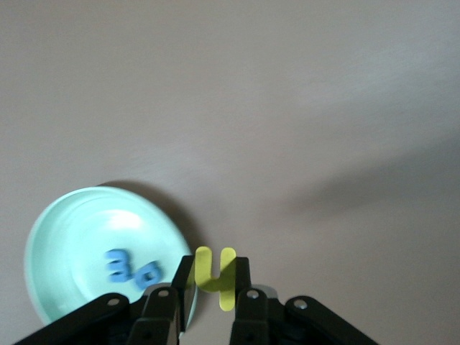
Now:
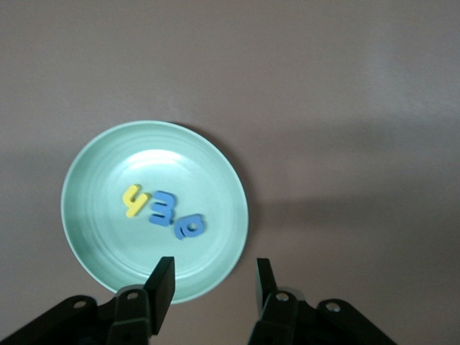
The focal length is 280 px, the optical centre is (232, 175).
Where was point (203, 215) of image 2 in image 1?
[158, 262]
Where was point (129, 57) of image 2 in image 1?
[56, 138]
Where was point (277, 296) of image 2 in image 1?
on the gripper
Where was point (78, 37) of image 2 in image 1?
[13, 135]
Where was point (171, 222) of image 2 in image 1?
[130, 276]
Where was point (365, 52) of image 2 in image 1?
[255, 58]
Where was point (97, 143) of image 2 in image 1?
[44, 222]
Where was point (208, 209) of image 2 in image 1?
[160, 255]
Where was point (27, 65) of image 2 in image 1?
out of view
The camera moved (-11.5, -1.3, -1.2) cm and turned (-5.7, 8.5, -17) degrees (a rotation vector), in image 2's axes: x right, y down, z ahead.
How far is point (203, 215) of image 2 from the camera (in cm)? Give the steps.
Match in image 1: (158, 262)
Lens distortion: small
Corrected for the turn = (158, 262) rotated by (5.7, -8.5, 17) degrees = (95, 204)
Disparity in x = 95 - 203 = -108 px
Pixels from centre = 95 - 232 = -137 px
Depth = (focal length * move right - pixels from centre * move ahead) / disparity = (280 * (-11.5) - (-137) * (-1.2)) / (-108) = (-3220 - 164.4) / (-108) = -3384.4 / (-108) = 31.3 cm
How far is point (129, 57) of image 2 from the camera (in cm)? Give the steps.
Match in image 1: (56, 138)
Lens distortion: small
Corrected for the turn = (56, 138) rotated by (5.7, -8.5, 17) degrees = (12, 39)
Disparity in x = 12 - 129 = -117 px
Pixels from centre = 12 - 232 = -220 px
Depth = (focal length * move right - pixels from centre * move ahead) / disparity = (280 * (-11.5) - (-220) * (-1.2)) / (-117) = (-3220 - 264) / (-117) = -3484 / (-117) = 29.8 cm
